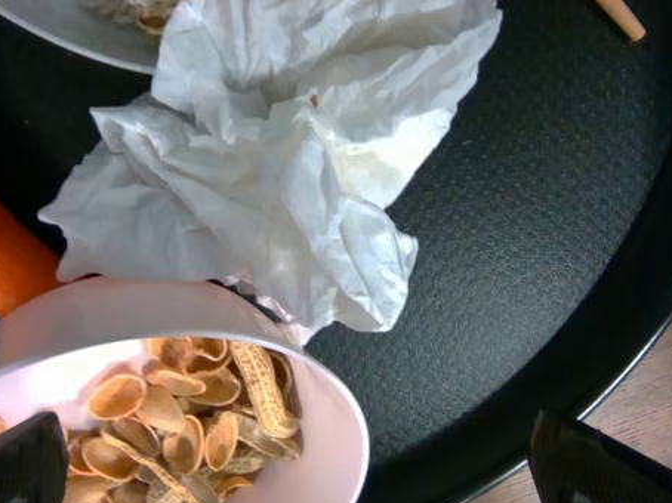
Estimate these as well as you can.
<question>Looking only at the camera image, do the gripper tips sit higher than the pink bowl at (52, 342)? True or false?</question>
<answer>False.</answer>
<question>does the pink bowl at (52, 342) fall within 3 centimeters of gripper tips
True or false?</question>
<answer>False.</answer>
